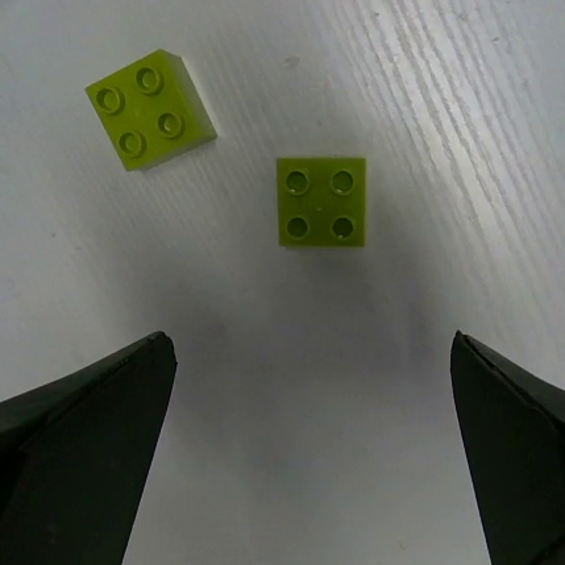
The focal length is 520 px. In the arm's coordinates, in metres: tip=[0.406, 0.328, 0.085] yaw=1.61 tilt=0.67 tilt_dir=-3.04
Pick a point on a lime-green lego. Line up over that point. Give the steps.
Lime-green lego: pixel (146, 104)
Spot straight below the gripper: (327, 293)
Offset right in the picture ≈ -0.061 m
Offset up in the picture ≈ 0.071 m
Picture right, in the arm's axes = (cos(yaw), sin(yaw)) = (cos(1.61), sin(1.61)) = (-0.039, 0.999)
Picture up, in the arm's axes = (-sin(yaw), cos(yaw)) = (-0.999, -0.039)
Move = offset right × picture right + offset up × picture up = -0.061 × (-0.039, 0.999) + 0.071 × (-0.999, -0.039) = (-0.069, -0.064) m
Target = tip + move = (0.406, 0.328) + (-0.069, -0.064) = (0.337, 0.264) m
Length of the move = √((-0.069)² + (-0.064)²) = 0.094 m
Lined up before the move (within 0.02 m)? 0.094 ≥ 0.02, so no
